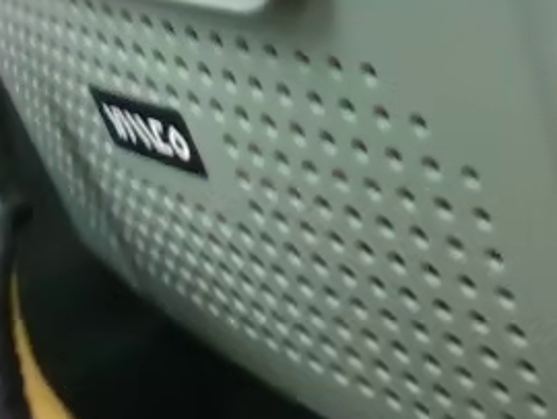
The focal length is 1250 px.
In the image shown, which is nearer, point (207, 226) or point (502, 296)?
point (502, 296)

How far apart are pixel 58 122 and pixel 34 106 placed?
0.074 feet

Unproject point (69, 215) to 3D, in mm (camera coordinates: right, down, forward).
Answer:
(-81, 2, 484)

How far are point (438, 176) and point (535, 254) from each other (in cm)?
2.5

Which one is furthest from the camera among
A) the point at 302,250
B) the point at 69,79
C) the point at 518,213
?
the point at 69,79

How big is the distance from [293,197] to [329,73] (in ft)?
0.168

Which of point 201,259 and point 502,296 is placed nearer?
point 502,296

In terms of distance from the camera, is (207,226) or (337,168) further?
(207,226)

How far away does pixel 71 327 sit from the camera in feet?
1.514

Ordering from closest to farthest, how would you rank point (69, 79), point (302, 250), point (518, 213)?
point (518, 213) → point (302, 250) → point (69, 79)

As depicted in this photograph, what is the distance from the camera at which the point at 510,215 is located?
241 millimetres

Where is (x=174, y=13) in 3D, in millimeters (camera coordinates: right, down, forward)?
(-24, -46, 292)

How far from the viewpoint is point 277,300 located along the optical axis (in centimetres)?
34.0

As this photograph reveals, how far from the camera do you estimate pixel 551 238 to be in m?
0.237

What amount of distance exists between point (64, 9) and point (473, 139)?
6.18 inches

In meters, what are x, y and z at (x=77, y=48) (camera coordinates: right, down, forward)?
(-0.058, -0.046, 0.359)

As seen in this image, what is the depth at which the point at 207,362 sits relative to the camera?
0.414 meters

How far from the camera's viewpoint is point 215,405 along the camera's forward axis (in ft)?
1.302

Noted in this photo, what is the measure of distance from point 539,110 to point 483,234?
0.039 m

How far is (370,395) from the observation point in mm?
332

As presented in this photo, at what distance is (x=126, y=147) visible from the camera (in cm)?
36.8

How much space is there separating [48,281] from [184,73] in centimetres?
20.6

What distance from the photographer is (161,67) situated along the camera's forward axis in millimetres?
317
